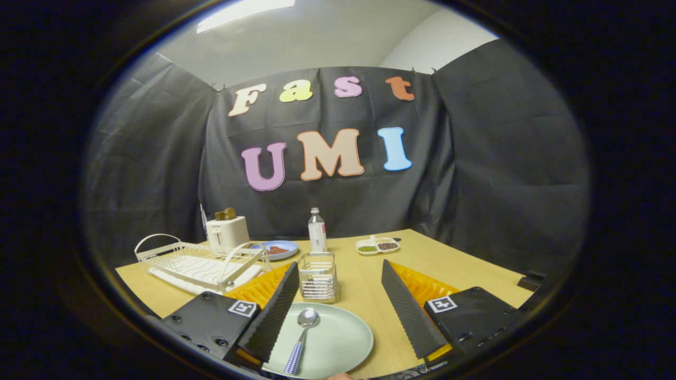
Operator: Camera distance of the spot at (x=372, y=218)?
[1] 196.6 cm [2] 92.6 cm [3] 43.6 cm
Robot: [2]
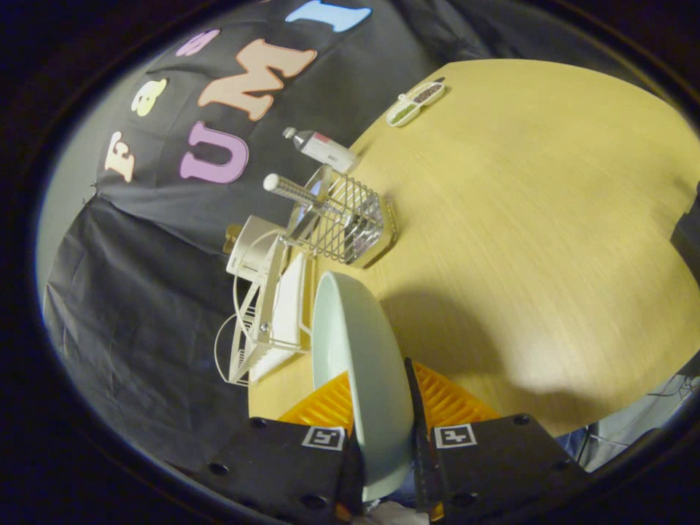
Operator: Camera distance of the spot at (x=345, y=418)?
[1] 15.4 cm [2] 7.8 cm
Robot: [2]
